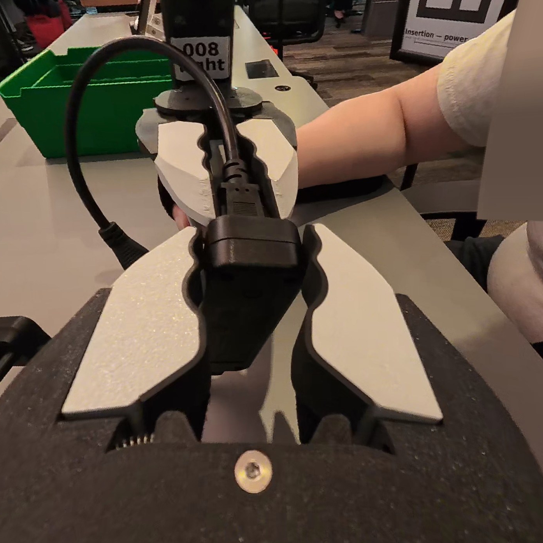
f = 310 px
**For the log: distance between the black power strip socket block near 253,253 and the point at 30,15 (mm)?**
5499

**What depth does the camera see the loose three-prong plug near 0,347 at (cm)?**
19.1

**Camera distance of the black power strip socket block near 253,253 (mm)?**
111

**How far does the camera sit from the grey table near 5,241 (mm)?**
334

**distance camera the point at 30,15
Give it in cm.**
350.9

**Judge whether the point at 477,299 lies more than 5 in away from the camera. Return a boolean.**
true

